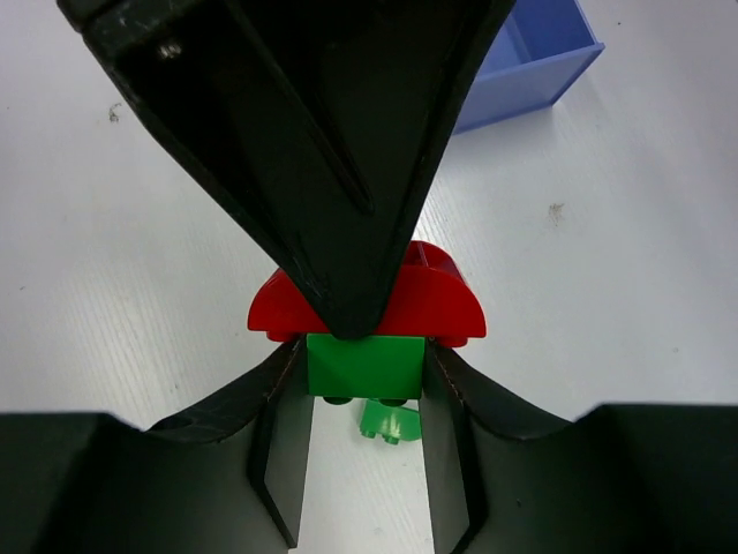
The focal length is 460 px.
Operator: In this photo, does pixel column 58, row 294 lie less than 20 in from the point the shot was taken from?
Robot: Yes.
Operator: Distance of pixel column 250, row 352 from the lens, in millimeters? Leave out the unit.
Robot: 323
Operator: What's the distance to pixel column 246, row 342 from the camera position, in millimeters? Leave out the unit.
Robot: 324
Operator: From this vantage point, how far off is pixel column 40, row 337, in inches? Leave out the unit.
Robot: 12.4
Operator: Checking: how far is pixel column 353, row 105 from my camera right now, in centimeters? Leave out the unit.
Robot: 7.7
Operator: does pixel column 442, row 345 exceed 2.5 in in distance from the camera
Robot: Yes.
